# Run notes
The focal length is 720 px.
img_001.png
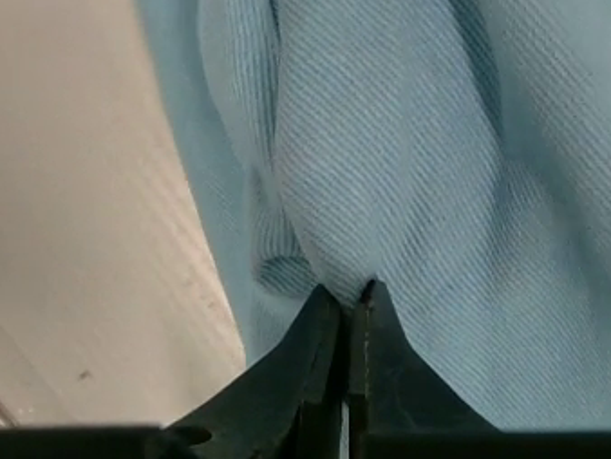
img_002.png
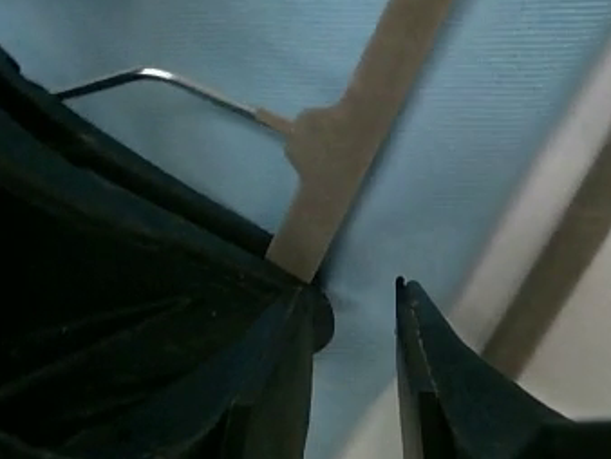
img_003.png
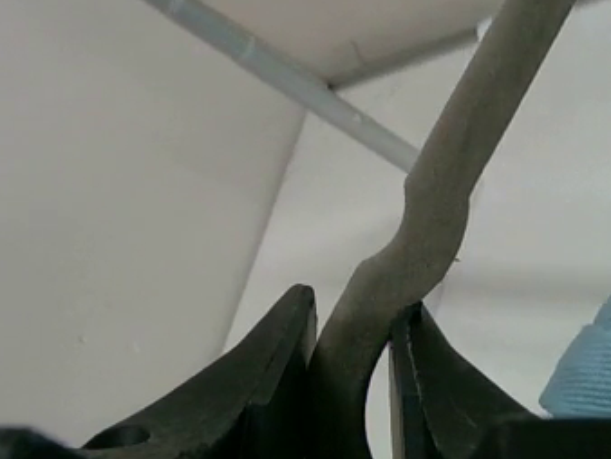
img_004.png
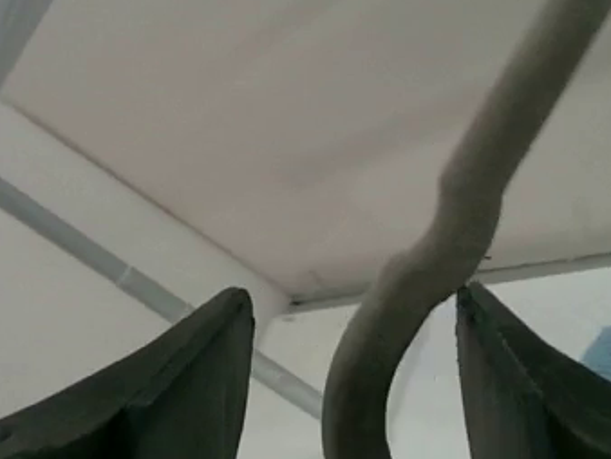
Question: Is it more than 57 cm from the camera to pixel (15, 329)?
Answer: Yes

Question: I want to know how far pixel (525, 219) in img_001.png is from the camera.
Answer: 17.6 cm

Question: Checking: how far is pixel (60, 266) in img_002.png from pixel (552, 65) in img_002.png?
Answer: 10.7 cm

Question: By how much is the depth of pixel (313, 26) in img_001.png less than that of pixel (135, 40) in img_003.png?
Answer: 75.4 cm

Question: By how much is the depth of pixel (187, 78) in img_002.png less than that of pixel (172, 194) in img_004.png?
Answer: 83.1 cm

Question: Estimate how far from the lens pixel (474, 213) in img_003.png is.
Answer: 63.6 cm

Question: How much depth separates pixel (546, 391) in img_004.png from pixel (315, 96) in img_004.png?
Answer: 59.8 cm

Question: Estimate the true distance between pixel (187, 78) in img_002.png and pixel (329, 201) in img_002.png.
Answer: 5.6 cm

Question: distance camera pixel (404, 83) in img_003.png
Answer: 83.5 cm

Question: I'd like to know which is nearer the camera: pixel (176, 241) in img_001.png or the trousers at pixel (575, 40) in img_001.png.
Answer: The trousers at pixel (575, 40) in img_001.png

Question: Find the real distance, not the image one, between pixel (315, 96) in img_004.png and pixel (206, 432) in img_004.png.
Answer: 59.4 cm

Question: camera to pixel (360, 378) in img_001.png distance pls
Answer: 9.5 cm

